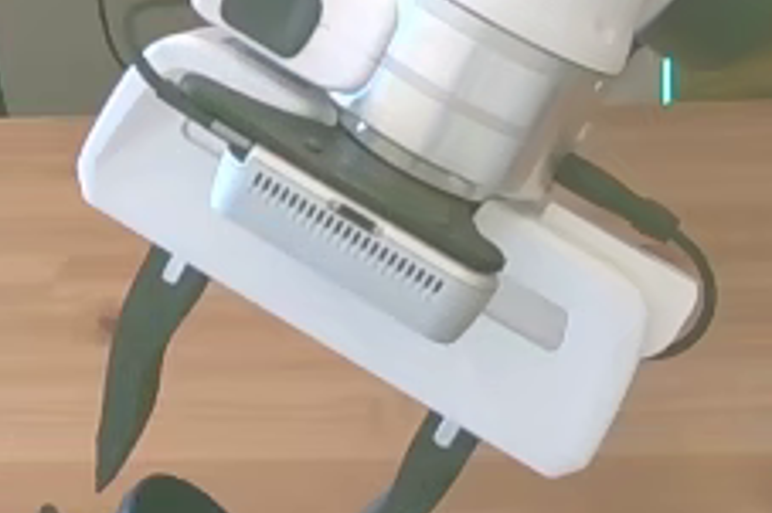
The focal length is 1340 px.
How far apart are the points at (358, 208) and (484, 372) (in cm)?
6.7
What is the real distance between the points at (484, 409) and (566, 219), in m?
0.07
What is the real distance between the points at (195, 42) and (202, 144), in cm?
3.5
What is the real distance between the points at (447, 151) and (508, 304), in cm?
6.1
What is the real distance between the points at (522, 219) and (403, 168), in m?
0.04
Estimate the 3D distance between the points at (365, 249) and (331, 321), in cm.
2.8
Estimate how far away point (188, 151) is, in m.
0.44
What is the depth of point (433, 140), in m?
0.40
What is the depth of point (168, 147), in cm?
44.5
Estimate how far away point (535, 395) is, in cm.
43.2
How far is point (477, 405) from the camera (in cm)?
43.7
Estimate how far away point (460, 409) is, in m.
0.44
